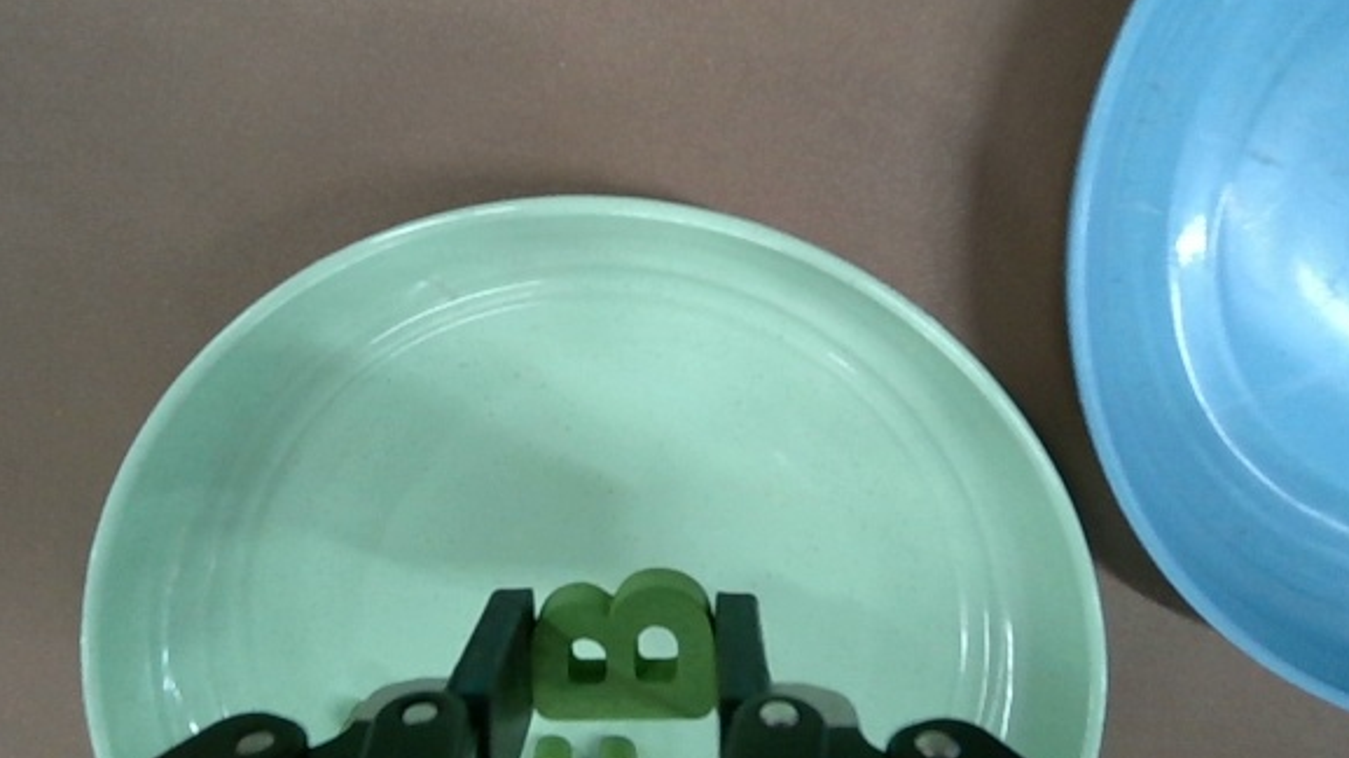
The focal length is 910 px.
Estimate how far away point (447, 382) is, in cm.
18.4
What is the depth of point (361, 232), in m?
0.185
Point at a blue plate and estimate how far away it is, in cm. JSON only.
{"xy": [1244, 209], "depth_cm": 17.5}
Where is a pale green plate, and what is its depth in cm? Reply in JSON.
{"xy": [564, 389], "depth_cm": 18.5}
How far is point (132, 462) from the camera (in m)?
0.165
